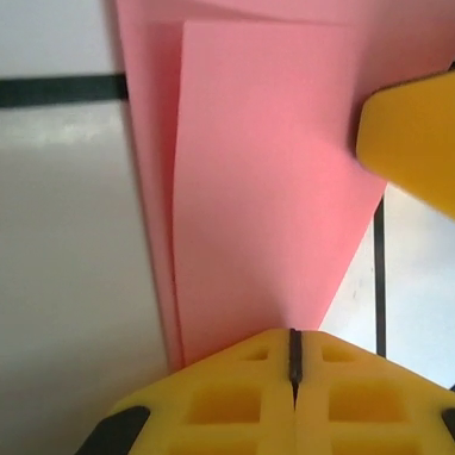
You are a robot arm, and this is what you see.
Q: If I want the fingers aimed exactly at the salmon-pink paper sheet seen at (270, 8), how do I shift them without going forward? Round it.
A: 0 centimeters to the left, then 6 centimeters up
Q: What forward advance puts the fingertips level with the salmon-pink paper sheet? Round it.
A: ~2 centimeters
